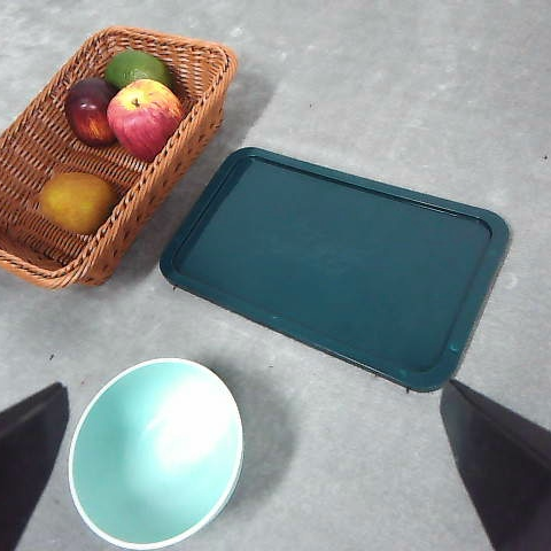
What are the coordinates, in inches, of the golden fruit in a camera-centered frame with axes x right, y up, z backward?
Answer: (-6.5, 2.7, -18.9)
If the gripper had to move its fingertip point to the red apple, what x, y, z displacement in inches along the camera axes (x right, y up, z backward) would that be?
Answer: (-4.0, 6.9, -14.0)
